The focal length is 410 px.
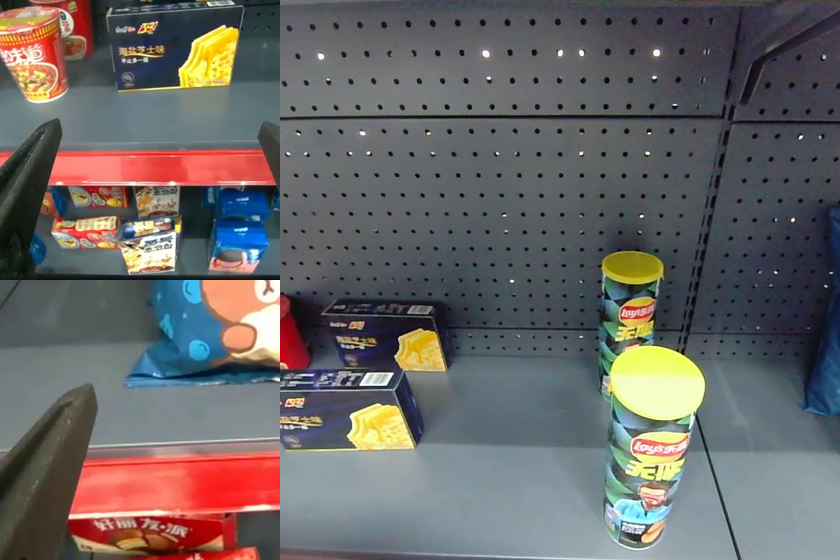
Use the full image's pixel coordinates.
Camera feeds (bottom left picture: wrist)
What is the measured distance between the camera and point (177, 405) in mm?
288

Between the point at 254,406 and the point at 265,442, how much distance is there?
0.107ft

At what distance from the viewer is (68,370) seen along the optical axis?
1.120 ft

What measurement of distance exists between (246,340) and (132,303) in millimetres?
181

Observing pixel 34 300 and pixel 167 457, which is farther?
pixel 34 300

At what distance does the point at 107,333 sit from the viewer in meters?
0.373

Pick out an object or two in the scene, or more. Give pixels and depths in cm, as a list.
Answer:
- blue bear bag (266, 293): 24.2 cm

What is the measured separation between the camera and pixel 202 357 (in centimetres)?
27.1

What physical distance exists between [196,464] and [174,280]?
119 mm

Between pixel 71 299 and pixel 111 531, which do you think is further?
pixel 111 531

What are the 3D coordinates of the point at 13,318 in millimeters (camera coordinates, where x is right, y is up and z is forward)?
(-114, 95, 416)

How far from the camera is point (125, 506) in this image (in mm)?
275

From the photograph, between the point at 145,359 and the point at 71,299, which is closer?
the point at 145,359

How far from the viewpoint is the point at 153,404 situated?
0.294 meters

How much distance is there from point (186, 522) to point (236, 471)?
33.1cm

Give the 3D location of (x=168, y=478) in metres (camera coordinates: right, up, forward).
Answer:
(0.018, -0.037, 0.263)

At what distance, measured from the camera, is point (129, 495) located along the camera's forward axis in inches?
10.71

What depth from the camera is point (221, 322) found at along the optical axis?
0.257 m
